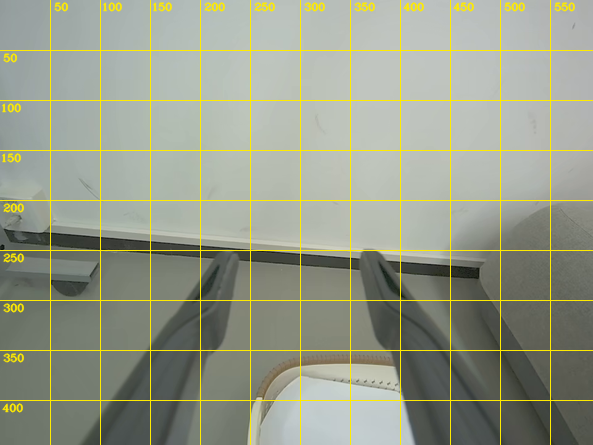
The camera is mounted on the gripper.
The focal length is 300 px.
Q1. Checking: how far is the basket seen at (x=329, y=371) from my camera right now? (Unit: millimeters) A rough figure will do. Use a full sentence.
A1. In camera coordinates, the basket seen at (x=329, y=371) has a depth of 434 millimetres.

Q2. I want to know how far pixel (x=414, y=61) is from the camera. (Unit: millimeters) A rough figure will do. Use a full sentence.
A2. Pixel (x=414, y=61) is at a depth of 529 millimetres.

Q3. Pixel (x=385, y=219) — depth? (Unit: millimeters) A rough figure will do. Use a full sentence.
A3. The camera is separated from pixel (x=385, y=219) by 725 millimetres.

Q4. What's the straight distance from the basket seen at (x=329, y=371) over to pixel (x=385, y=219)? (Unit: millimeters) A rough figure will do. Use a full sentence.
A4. The segment joining the basket seen at (x=329, y=371) and pixel (x=385, y=219) has a length of 403 millimetres.

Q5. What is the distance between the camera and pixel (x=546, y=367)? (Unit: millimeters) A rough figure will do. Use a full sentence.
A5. Seen from the camera, pixel (x=546, y=367) lies at a depth of 491 millimetres.

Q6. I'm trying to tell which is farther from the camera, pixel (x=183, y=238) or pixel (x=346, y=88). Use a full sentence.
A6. Comparing pixel (x=346, y=88) and pixel (x=183, y=238), the more distant object is pixel (x=183, y=238).

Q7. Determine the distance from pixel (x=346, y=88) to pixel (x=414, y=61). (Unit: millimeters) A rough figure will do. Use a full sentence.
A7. The real-world distance between pixel (x=346, y=88) and pixel (x=414, y=61) is approximately 121 millimetres.

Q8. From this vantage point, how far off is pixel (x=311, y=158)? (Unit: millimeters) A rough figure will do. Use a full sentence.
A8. In this image, the depth of pixel (x=311, y=158) is roughly 626 millimetres.

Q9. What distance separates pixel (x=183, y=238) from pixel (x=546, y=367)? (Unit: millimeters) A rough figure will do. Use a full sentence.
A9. The distance separating pixel (x=183, y=238) and pixel (x=546, y=367) is roughly 762 millimetres.

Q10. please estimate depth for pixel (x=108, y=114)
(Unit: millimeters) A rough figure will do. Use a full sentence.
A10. Measured from the camera, pixel (x=108, y=114) is 556 millimetres away.

